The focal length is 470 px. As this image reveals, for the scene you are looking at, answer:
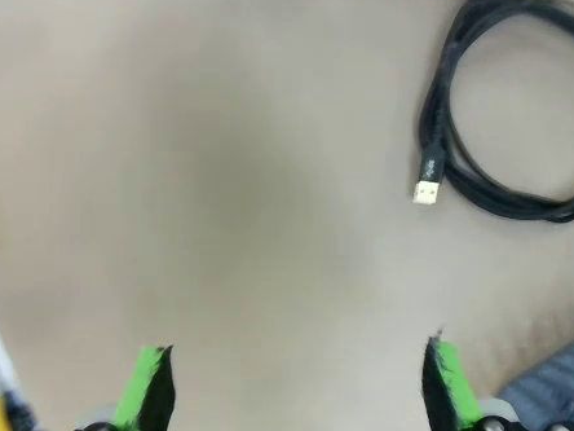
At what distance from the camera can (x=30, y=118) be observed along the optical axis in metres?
0.30

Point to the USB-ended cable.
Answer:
(522, 207)

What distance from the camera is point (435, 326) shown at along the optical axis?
11.29 inches

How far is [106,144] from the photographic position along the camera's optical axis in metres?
0.30

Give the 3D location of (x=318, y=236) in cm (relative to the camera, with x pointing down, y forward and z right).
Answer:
(1.3, 29.1, 2.0)

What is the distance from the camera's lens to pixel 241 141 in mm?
295

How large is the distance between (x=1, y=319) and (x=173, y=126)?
0.19 metres

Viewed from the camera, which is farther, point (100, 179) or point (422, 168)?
point (100, 179)

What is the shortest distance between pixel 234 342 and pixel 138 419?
192mm

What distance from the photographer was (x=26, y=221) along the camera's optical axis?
0.975 ft

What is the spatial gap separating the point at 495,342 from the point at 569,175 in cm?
12.9

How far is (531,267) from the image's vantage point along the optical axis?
0.940ft

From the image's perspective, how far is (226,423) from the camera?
0.29 metres

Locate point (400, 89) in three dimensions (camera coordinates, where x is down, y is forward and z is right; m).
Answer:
(-0.083, 0.294, 0.074)

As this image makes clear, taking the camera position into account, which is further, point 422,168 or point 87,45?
point 87,45

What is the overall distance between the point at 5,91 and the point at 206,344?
0.789 ft

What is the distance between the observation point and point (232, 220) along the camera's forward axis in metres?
0.29
